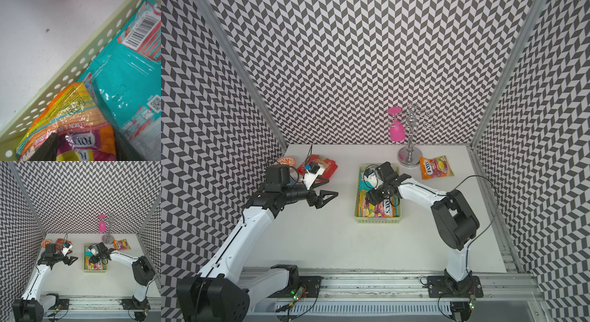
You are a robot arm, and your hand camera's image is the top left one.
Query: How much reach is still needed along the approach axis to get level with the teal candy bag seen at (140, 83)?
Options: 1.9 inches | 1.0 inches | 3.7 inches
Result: 1.0 inches
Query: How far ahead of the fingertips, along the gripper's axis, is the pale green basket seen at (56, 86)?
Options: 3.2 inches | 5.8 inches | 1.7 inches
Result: 1.7 inches
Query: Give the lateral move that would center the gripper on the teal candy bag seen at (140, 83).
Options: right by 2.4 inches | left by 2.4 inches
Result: right by 2.4 inches
